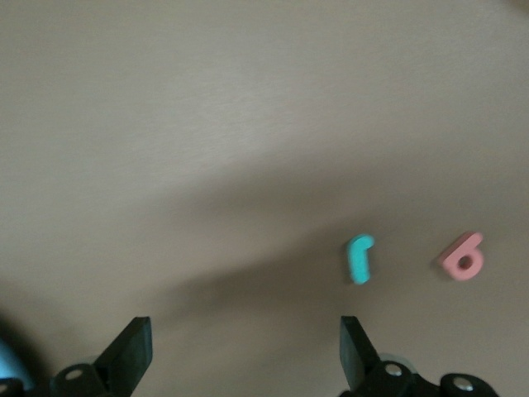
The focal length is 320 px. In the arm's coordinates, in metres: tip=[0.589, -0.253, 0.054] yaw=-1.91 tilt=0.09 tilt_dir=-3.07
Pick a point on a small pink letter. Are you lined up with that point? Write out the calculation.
Small pink letter: at (461, 260)
Spot straight below the gripper: (249, 275)
Gap right in the image: about 0.155 m
Gap up in the image: about 0.005 m
Image right, in the arm's axes = (cos(yaw), sin(yaw)) = (cos(-1.91), sin(-1.91)) = (-0.333, -0.943)
Image up, in the arm's axes = (-sin(yaw), cos(yaw)) = (0.943, -0.333)
Move = gap right * image right + gap up * image up = 0.155 * (-0.333, -0.943) + 0.005 * (0.943, -0.333) = (-0.047, -0.148) m
Target = tip + move = (0.589, -0.253) + (-0.047, -0.148) = (0.542, -0.401) m
Distance to move = sqrt((-0.047)^2 + (-0.148)^2) = 0.155 m
Lined up (within 0.02 m)? 0.155 >= 0.02, so no
